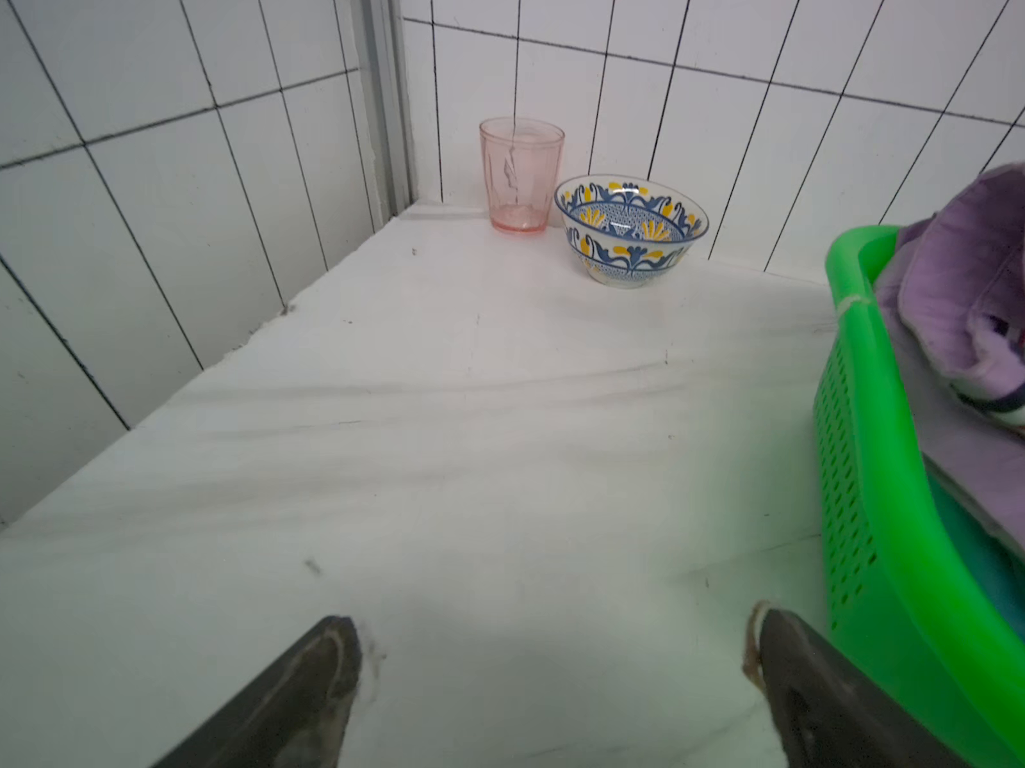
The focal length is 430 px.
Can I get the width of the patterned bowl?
That'd be about 0.125 metres.
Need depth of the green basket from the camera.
Looks like 0.109 metres.
